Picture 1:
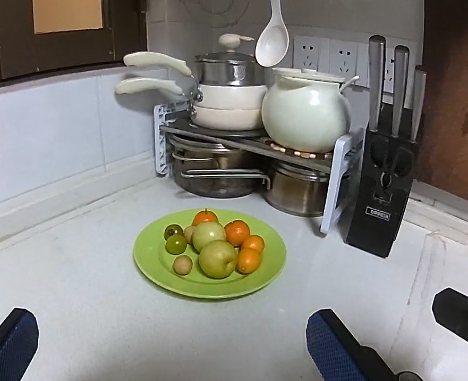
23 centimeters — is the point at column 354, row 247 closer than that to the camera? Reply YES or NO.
NO.

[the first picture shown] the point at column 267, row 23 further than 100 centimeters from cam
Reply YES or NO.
NO.

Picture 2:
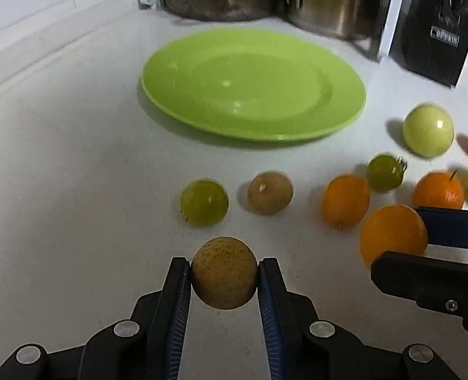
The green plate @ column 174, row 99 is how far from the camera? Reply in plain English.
27.8 centimeters, roughly.

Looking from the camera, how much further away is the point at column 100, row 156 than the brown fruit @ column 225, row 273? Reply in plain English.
By about 13.4 centimeters.

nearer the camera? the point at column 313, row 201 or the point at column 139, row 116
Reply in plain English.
I'd say the point at column 313, row 201.

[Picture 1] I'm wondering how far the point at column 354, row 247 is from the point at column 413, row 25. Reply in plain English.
43.7 centimeters

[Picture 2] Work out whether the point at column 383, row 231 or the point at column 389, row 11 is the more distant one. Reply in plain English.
The point at column 389, row 11 is farther.

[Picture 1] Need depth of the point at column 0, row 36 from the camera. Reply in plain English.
Its depth is about 42.6 centimeters.

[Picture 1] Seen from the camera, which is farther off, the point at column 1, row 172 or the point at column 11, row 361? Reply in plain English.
The point at column 1, row 172, it's more distant.

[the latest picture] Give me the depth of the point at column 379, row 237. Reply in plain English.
Roughly 13.2 centimeters.

